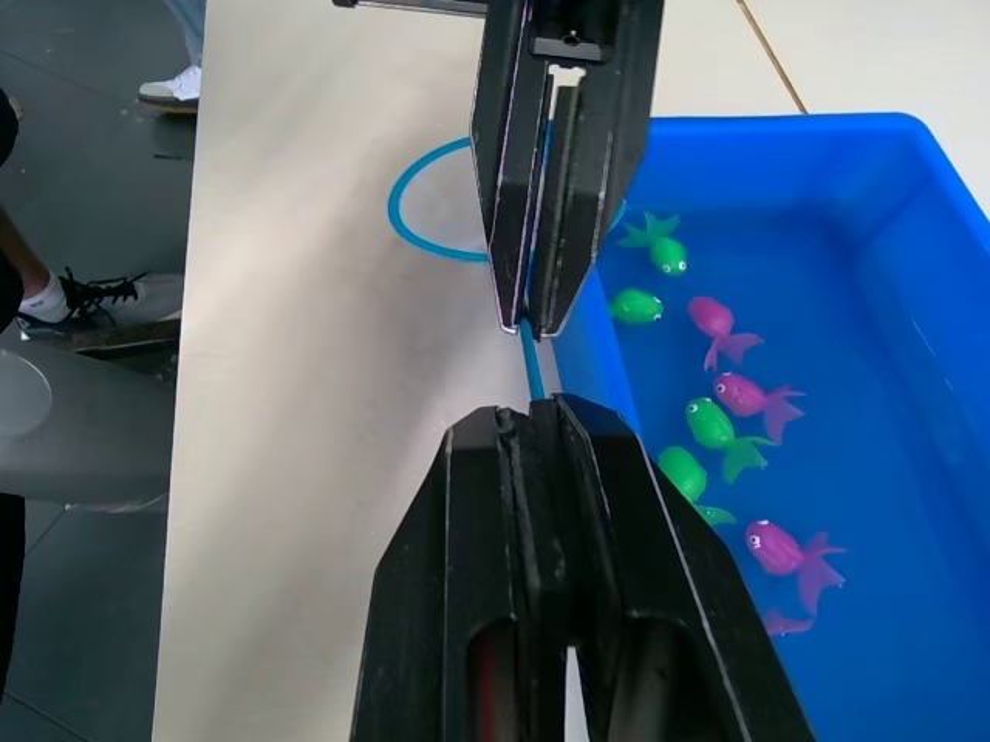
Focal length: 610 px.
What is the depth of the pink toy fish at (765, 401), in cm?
27.5
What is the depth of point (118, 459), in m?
0.408
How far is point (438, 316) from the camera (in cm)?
29.2
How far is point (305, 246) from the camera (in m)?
0.309
